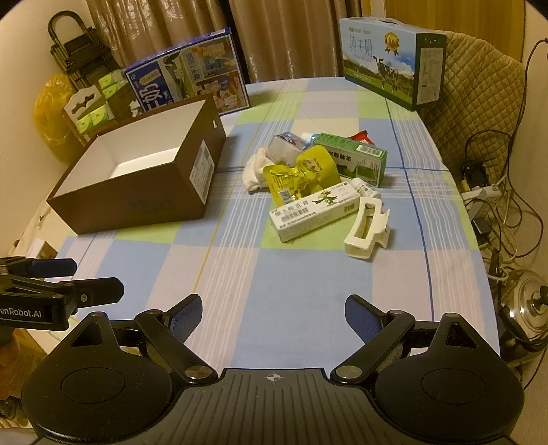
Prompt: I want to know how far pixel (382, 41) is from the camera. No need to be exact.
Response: Depth: 17 in.

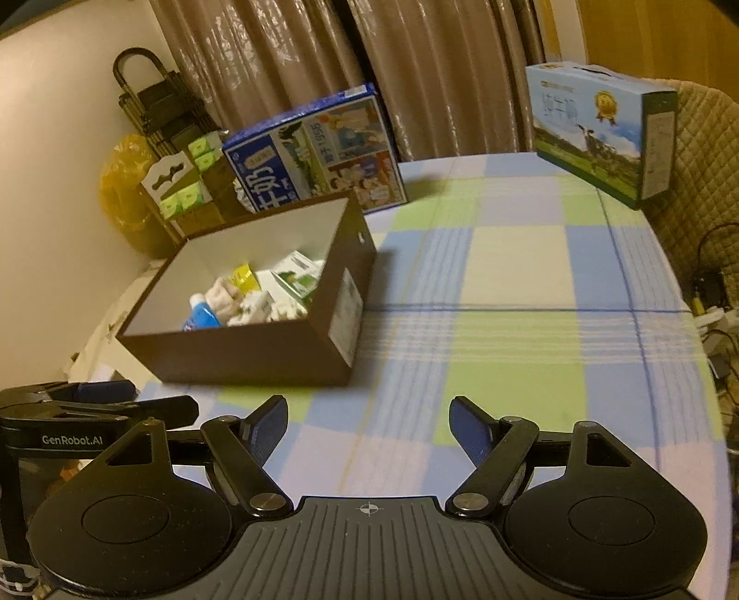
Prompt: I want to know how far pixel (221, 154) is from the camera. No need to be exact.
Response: Depth: 56 in.

